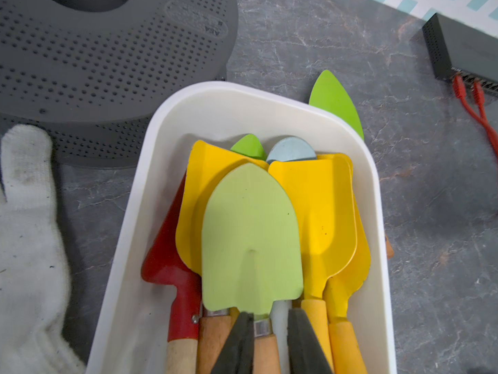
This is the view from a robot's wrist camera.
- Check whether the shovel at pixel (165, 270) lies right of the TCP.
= No
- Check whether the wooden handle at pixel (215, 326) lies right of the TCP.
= No
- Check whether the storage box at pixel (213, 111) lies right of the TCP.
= No
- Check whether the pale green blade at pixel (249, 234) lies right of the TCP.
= No
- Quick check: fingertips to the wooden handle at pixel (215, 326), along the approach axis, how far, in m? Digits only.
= 0.024
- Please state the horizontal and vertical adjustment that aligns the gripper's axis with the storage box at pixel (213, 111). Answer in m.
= left by 0.037; up by 0.065
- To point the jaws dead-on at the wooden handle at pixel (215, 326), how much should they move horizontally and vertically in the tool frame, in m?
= left by 0.030; down by 0.035
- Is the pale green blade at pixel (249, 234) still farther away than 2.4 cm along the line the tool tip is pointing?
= Yes
